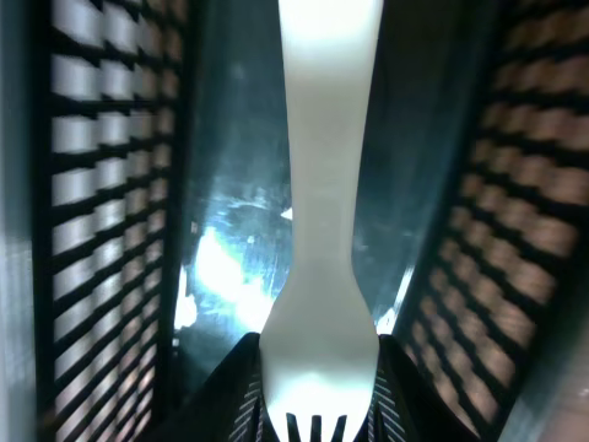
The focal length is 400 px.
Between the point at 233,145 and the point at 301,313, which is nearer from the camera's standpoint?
the point at 301,313

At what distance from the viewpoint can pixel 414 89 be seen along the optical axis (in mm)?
143

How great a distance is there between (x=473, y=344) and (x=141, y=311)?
0.372 feet

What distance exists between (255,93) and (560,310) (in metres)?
0.12

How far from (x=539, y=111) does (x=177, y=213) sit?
0.429 ft

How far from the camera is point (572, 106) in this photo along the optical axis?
0.300 feet

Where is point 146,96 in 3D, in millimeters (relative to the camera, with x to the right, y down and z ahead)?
(-43, -37, 119)

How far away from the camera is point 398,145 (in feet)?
0.49

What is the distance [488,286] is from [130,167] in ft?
0.36

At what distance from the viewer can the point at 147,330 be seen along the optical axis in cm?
15.8

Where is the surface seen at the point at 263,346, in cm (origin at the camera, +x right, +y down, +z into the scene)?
(-0.7, 2.7, 8.5)

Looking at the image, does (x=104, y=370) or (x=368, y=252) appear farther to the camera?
(x=368, y=252)

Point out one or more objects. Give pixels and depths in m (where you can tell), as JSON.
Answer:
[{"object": "black container", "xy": [111, 221], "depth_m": 0.115}, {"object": "white fork", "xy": [319, 257]}]

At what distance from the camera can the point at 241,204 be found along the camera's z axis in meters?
0.16

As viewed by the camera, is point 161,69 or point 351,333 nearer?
point 351,333

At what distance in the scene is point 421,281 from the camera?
158 mm

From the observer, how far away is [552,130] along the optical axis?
9.7 cm

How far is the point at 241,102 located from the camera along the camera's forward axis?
151 millimetres
